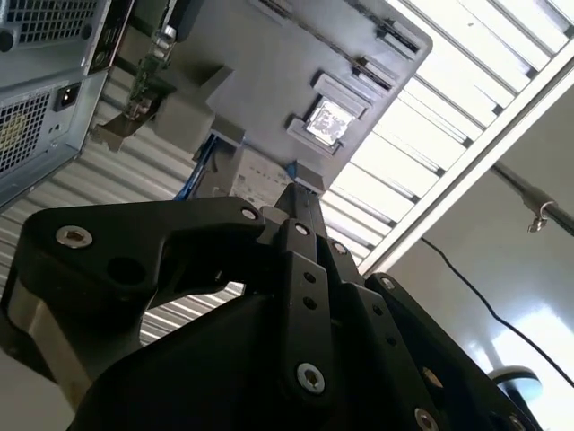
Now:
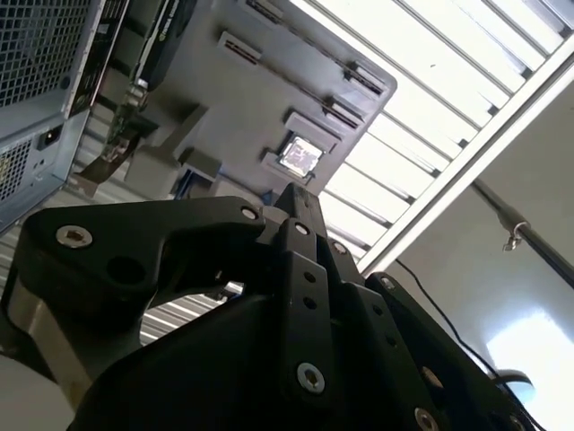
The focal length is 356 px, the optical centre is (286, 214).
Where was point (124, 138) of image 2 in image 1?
[146, 98]
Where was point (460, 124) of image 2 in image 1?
[496, 88]
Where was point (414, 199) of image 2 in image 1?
[444, 171]
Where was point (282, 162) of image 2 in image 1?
[309, 128]
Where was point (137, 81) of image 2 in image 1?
[164, 28]
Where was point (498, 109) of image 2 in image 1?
[537, 72]
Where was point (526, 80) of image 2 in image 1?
[568, 39]
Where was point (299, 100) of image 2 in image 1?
[329, 59]
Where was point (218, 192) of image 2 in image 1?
[242, 160]
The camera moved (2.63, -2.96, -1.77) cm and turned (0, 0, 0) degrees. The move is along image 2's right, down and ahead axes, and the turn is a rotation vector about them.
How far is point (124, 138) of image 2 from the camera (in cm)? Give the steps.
Match in image 1: (146, 98)
Lens distortion: small
With the camera's turn undone = (146, 98) rotated by (0, 0, 0) degrees = (146, 98)
Shift in y = 98 - 138 = -40 px
Pixels from centre = 98 - 214 = -116 px
Depth = (focal length * move down - pixels from centre * move ahead) / shift = (356 * (-2.96) - (-116) * (-1.77)) / (-40) = (-1053.76 - 205.32) / (-40) = -1259.08 / (-40) = 31.5 cm
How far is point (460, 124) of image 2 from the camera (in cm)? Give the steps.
Match in image 1: (496, 88)
Lens distortion: small
With the camera's turn undone = (496, 88) rotated by (0, 0, 0) degrees = (496, 88)
Shift in x = 496 - 460 = 36 px
Pixels from centre = 496 - 286 = 210 px
Depth = (focal length * move right - pixels from centre * move ahead) / shift = (356 * 2.63 - 210 * (-1.77)) / 36 = (936.28 - (-371.7)) / 36 = 1307.98 / 36 = 36.3 cm
